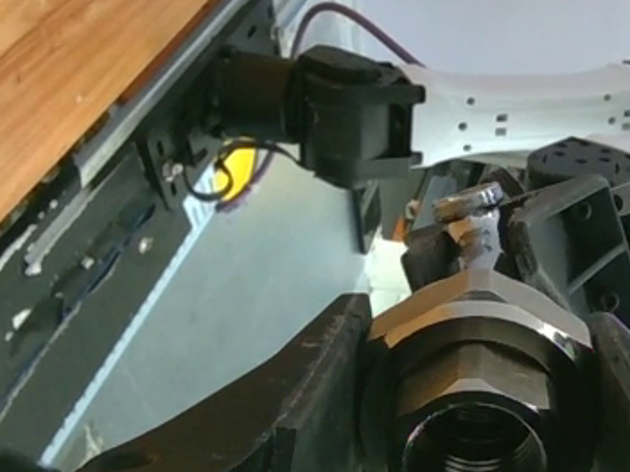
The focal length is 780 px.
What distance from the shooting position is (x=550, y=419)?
11.0 cm

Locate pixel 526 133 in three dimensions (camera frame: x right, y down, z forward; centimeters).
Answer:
(15.1, -7.3, 53.5)

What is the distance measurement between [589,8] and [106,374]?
566 mm

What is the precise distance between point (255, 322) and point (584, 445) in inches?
25.81

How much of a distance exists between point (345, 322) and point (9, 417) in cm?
37.4

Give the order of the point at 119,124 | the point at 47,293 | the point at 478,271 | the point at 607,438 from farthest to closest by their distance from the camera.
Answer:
the point at 119,124, the point at 47,293, the point at 478,271, the point at 607,438

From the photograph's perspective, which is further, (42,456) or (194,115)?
(194,115)

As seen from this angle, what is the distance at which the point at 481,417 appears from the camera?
4.72 inches

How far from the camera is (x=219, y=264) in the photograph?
0.655 meters

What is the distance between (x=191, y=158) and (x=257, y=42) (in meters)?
0.127

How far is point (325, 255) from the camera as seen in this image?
36.28 inches

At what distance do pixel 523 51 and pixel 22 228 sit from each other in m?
0.571

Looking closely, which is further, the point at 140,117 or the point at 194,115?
the point at 194,115

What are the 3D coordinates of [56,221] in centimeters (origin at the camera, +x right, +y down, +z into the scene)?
(-13.6, -0.8, 45.9)

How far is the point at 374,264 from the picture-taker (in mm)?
1102

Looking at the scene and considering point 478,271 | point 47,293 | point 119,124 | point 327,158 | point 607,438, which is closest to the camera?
point 607,438

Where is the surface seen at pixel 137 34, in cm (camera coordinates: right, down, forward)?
(-10.4, -12.2, 49.6)

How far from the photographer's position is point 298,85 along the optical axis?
21.71 inches

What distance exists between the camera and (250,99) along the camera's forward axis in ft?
1.842

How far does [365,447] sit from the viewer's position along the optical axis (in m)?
0.110

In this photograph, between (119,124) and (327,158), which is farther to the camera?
(327,158)

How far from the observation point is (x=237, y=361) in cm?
72.8
